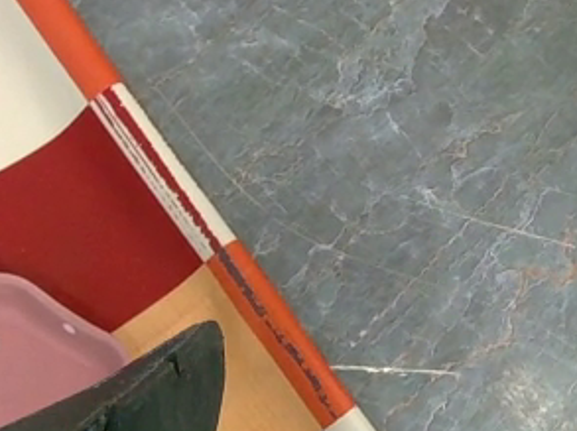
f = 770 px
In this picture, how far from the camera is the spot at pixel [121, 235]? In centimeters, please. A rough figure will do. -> Maybe 37 cm.
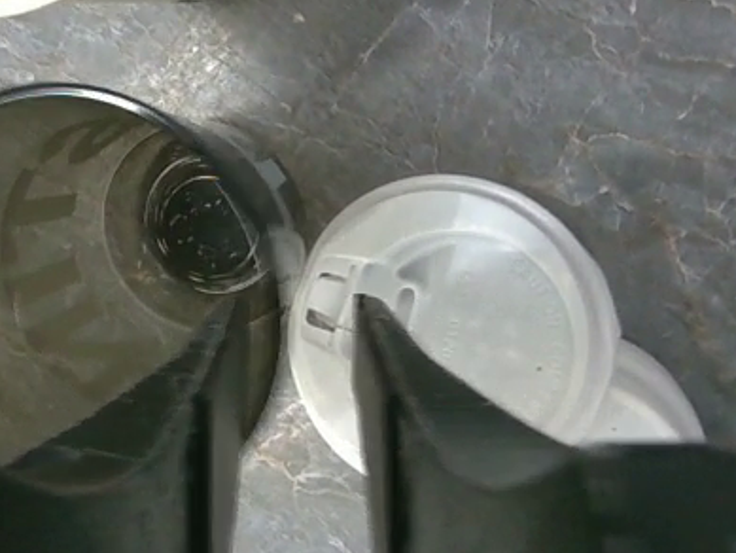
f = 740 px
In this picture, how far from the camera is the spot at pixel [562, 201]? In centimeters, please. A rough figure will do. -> Maybe 22 cm.
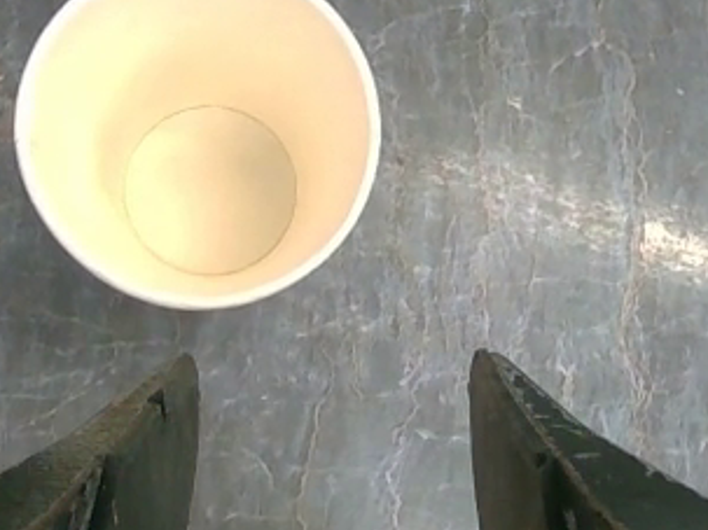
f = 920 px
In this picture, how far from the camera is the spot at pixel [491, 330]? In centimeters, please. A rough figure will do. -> Maybe 34 cm.
